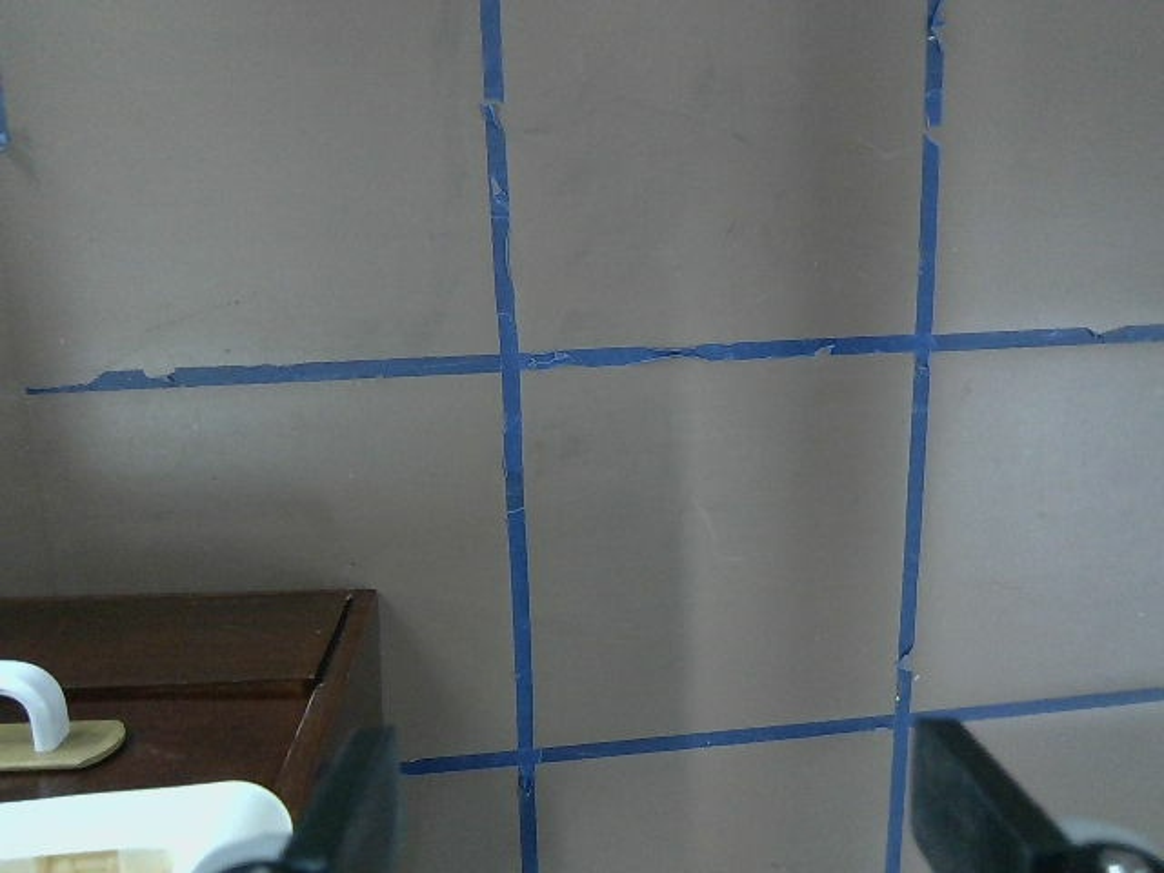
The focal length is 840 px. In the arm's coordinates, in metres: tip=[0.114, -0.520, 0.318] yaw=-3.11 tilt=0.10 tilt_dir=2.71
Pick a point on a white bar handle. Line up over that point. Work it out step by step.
White bar handle: at (26, 682)
Where the gripper would land: (556, 462)
Offset right in the image ≈ -0.205 m
Offset up in the image ≈ -0.050 m
Image right, in the arm's axes = (cos(yaw), sin(yaw)) = (cos(-3.11), sin(-3.11)) = (-1.000, -0.032)
Image up, in the arm's axes = (-sin(yaw), cos(yaw)) = (0.032, -1.000)
Move = offset right * image right + offset up * image up = -0.205 * (-1.000, -0.032) + (-0.050) * (0.032, -1.000) = (0.203, 0.057) m
New position = tip + move = (0.114, -0.520) + (0.203, 0.057) = (0.317, -0.463) m
Length of the move = sqrt(0.203^2 + 0.057^2) = 0.211 m
Lined up already (within 0.02 m)? 0.211 >= 0.02, so no
